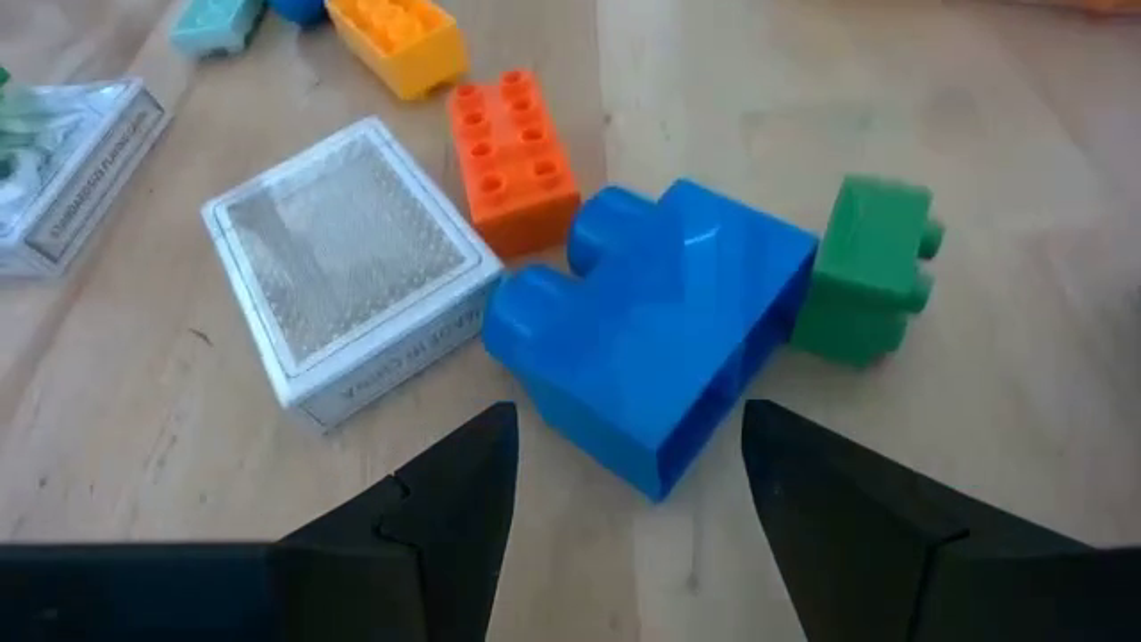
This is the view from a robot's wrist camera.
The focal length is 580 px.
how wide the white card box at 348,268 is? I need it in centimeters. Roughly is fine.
7
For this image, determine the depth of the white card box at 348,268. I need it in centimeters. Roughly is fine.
16
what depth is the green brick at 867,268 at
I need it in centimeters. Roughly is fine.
12
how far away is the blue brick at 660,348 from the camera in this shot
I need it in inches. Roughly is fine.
5
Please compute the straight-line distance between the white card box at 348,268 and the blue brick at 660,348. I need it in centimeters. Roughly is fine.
10
